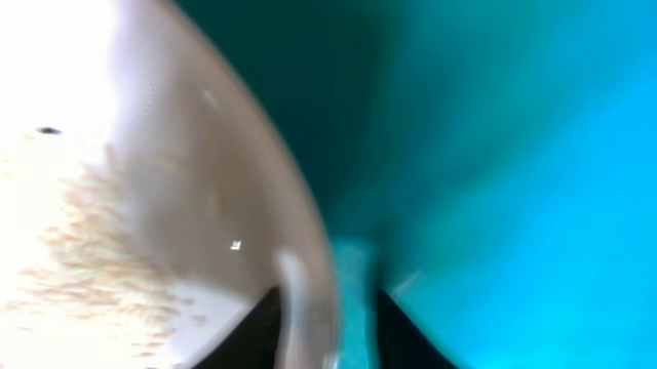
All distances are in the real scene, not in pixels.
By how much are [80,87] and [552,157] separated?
11.4 cm

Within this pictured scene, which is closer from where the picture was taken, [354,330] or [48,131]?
[48,131]

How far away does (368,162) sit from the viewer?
0.293 feet

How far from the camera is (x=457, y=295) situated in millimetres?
96

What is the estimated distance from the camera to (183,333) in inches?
4.29

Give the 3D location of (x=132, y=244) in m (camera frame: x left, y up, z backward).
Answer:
(0.057, -0.017, -0.097)

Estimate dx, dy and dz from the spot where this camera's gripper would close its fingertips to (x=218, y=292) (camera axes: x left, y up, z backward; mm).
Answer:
(34, 0, -8)

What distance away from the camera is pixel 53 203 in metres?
0.089

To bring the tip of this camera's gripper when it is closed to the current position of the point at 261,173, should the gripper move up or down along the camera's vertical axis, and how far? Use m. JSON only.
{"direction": "up", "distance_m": 0.037}

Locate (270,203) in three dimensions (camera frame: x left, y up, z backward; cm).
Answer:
(1.7, -0.5, -9.4)

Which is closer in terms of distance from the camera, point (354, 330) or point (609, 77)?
point (609, 77)

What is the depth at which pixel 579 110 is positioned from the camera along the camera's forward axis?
0.262 ft

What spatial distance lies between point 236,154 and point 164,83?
2.3 cm

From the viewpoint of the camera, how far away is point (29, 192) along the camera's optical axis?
86mm

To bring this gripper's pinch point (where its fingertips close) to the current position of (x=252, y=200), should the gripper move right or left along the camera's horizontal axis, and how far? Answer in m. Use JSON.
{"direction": "left", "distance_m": 0.021}

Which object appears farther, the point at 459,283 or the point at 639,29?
the point at 459,283

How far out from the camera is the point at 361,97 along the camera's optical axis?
0.082 meters

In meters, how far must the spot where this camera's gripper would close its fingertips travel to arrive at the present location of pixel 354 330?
0.023

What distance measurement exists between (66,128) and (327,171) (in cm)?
6.6

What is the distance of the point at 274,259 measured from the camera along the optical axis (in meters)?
0.100

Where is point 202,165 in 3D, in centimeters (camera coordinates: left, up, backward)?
(3.3, 0.5, -8.8)

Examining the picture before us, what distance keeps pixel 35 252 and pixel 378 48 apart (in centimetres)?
10.9

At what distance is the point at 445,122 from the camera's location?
0.085 metres

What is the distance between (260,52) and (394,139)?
0.129 ft
